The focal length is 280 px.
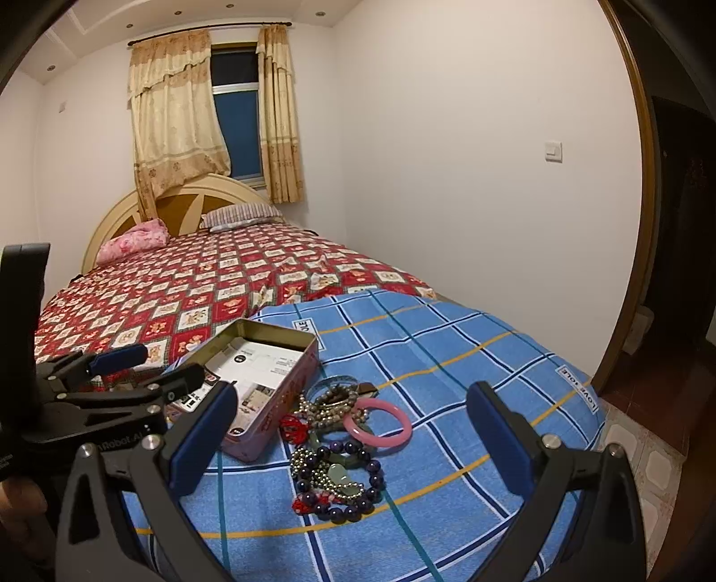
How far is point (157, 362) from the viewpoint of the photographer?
1.443 ft

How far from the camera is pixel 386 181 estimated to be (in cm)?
191.2

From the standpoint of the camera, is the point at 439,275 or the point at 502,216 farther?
the point at 439,275

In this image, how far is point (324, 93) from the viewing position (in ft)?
6.81

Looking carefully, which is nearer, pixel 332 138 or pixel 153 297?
pixel 153 297

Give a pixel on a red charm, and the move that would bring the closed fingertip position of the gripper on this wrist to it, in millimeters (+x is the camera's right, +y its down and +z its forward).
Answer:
[293,428], offset (-64, 101, 154)

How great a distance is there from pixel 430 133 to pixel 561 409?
1658 mm

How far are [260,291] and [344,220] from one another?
221.0 centimetres

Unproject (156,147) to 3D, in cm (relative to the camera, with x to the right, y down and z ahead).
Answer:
(-157.5, -129.8, 154.2)

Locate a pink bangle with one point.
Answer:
(378, 423)

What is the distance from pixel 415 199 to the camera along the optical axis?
1702 mm

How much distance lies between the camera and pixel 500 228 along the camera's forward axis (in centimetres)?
120.4

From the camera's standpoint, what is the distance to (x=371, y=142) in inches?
75.48

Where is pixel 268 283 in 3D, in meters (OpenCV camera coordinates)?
(-0.210, -0.060, 0.696)

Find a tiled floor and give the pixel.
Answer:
[640,448]

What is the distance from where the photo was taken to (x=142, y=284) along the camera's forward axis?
85.9 centimetres

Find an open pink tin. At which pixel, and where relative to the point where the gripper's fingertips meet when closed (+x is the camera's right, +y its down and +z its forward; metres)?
(264, 381), offset (-0.121, 0.069, 0.235)

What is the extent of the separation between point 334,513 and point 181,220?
2394 mm

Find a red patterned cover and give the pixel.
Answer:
[201,278]

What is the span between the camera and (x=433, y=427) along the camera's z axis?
276 millimetres

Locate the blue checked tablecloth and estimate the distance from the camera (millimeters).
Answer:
(447, 349), 402 millimeters

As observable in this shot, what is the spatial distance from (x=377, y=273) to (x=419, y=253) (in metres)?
1.17

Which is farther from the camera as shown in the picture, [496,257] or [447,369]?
[496,257]
